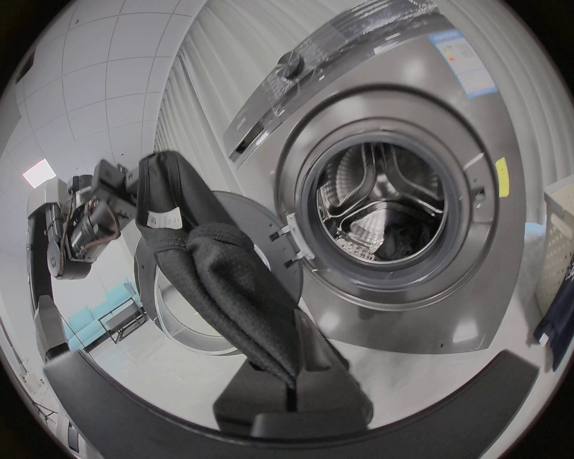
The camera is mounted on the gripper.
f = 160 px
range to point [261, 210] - 0.36m
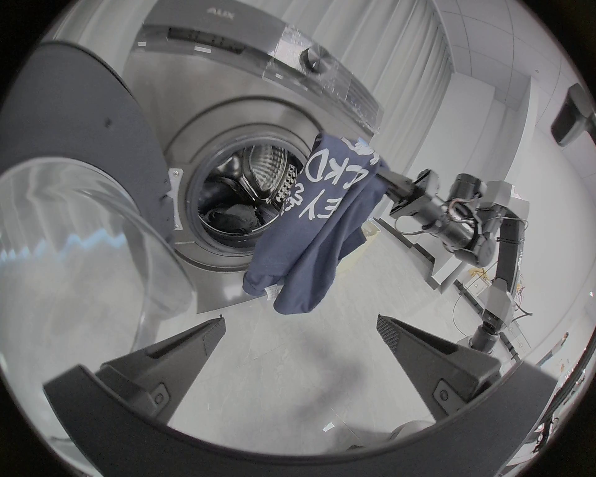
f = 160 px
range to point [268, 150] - 0.59m
